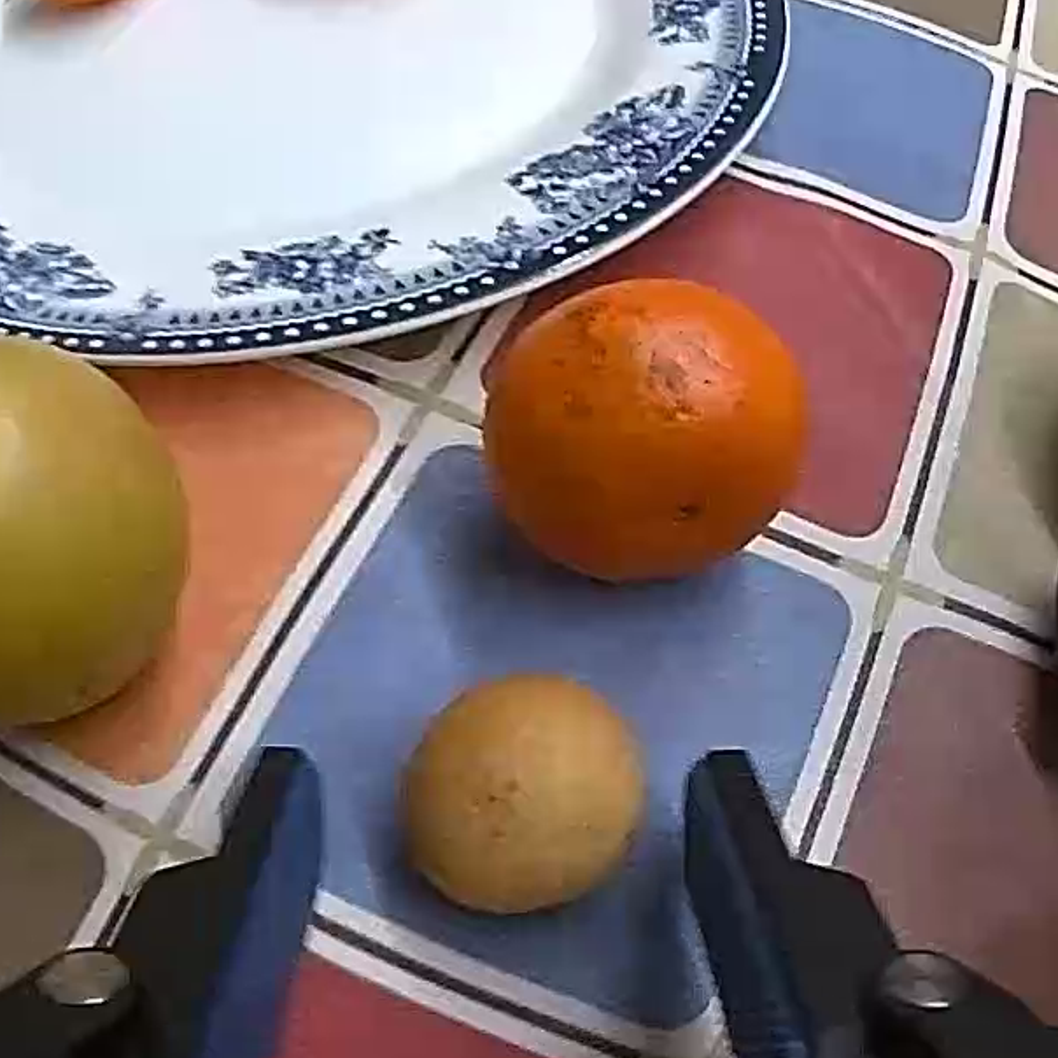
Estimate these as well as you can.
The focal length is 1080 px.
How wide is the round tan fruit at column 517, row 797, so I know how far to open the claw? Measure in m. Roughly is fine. It measures about 0.03 m.
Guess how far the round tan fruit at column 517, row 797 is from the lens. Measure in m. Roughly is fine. About 0.11 m from the camera.
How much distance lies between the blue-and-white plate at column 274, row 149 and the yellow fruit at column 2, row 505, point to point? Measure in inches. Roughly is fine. Best guess: 4 in.
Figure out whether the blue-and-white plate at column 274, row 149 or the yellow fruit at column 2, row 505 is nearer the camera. The yellow fruit is closest.
